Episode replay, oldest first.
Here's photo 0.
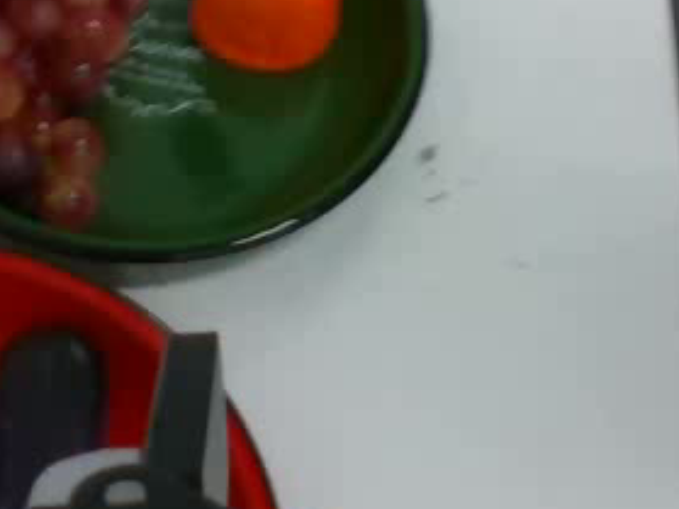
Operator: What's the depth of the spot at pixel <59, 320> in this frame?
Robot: about 49.8 centimeters
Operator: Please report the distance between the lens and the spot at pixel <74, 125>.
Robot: about 52.4 centimeters
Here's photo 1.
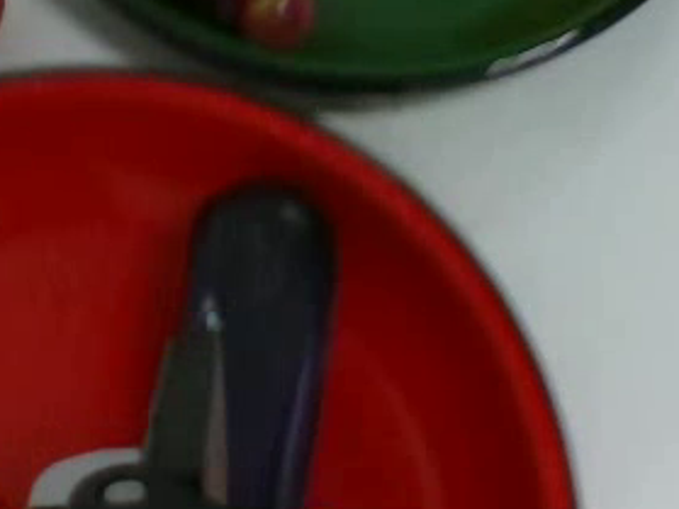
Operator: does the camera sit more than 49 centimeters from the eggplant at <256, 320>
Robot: no
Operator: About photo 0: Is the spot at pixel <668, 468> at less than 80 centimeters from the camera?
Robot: yes
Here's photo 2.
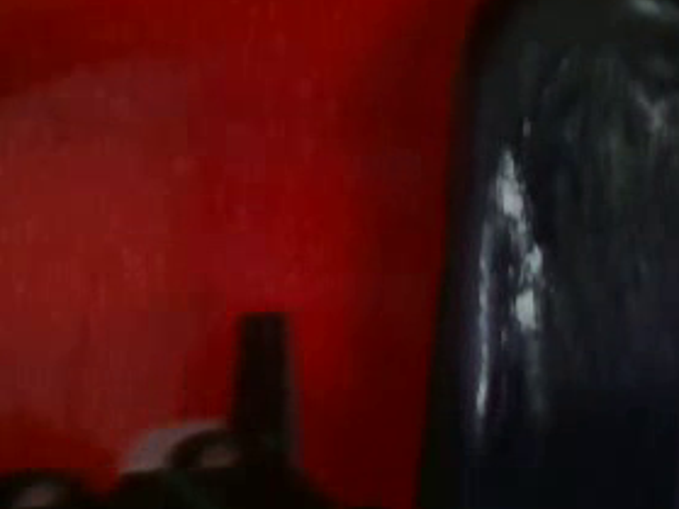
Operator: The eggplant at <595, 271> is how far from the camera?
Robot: about 18.0 centimeters
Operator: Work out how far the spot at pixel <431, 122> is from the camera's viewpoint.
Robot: about 21.7 centimeters
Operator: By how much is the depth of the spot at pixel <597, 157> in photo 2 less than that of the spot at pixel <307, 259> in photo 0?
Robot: 36.8 centimeters
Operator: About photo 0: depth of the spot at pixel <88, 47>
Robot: about 53.6 centimeters
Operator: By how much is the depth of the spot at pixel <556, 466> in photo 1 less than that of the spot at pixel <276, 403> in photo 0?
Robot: 17.1 centimeters
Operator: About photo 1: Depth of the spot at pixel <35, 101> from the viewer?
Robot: about 37.5 centimeters
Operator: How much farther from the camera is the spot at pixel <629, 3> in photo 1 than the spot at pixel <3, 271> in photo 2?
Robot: 16.8 centimeters
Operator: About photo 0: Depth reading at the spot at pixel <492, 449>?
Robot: about 52.2 centimeters
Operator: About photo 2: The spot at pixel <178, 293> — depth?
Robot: about 21.7 centimeters
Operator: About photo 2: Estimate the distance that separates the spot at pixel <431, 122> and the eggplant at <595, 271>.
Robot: about 4.6 centimeters
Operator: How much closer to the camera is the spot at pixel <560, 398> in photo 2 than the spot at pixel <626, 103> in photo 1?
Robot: 23.0 centimeters
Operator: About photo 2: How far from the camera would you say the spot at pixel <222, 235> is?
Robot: about 21.7 centimeters
